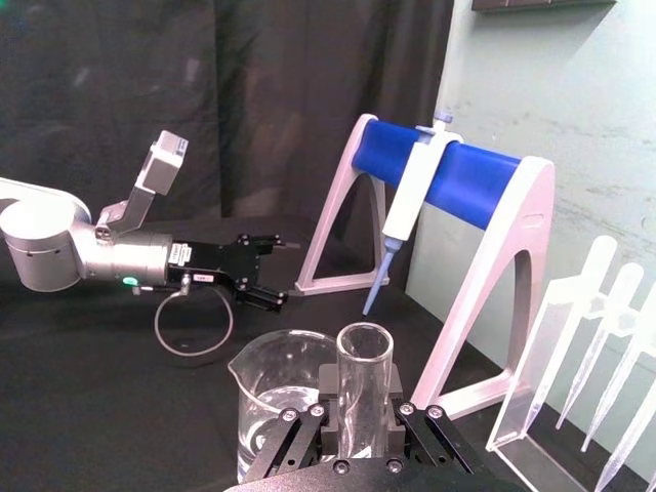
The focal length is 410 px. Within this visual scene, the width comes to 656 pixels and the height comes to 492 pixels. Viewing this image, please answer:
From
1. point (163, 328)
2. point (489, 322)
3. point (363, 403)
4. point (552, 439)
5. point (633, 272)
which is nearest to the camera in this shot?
point (363, 403)

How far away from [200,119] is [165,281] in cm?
44.8

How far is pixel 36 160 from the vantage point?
2.290ft

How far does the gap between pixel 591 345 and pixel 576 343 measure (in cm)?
48.5

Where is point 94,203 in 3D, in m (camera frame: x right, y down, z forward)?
(-0.447, -0.084, 0.772)

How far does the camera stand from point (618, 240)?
644 mm

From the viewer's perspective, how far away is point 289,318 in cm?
56.8

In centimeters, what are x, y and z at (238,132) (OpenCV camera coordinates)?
(-18.4, -23.7, 83.5)

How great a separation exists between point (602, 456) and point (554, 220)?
0.438m

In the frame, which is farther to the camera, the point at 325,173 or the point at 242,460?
the point at 325,173

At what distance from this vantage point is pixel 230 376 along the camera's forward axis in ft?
1.469

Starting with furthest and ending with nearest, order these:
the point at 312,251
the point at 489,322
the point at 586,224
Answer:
the point at 489,322, the point at 586,224, the point at 312,251

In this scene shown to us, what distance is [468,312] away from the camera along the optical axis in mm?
362

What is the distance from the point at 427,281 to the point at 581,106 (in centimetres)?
54.1

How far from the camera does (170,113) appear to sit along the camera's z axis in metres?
0.744

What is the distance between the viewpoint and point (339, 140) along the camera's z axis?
0.926 m

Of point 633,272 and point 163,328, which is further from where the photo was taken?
point 163,328

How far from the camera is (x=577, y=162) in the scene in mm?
685

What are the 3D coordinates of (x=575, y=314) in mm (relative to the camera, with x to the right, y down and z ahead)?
(199, 54, 321)

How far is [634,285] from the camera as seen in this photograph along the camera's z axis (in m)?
0.287

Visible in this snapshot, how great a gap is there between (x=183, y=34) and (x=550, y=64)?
0.645 meters

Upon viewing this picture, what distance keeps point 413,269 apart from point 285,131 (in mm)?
510

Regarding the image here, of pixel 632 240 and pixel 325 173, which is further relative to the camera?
pixel 325 173
